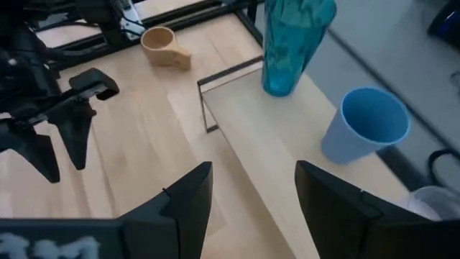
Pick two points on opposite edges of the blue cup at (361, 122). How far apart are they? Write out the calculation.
True size ~ 8.1 cm
Opposite edges: (349, 92), (373, 151)
Size in pixels = sqrt((373 - 349)**2 + (151 - 92)**2) = 64 px
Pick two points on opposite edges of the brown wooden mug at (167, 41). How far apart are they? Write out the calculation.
True size ~ 9.7 cm
Opposite edges: (164, 65), (169, 28)
Size in pixels = sqrt((169 - 164)**2 + (65 - 28)**2) = 37 px
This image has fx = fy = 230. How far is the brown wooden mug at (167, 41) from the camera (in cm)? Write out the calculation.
Depth = focal length * true size / size in pixels = 230 * 9.7 / 37 = 60.3 cm
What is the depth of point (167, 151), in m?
0.52
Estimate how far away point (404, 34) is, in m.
1.97
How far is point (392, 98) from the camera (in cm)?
29.1
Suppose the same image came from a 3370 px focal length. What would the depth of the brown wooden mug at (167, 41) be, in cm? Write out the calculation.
Depth = focal length * true size / size in pixels = 3370 * 9.7 / 37 = 883.5 cm
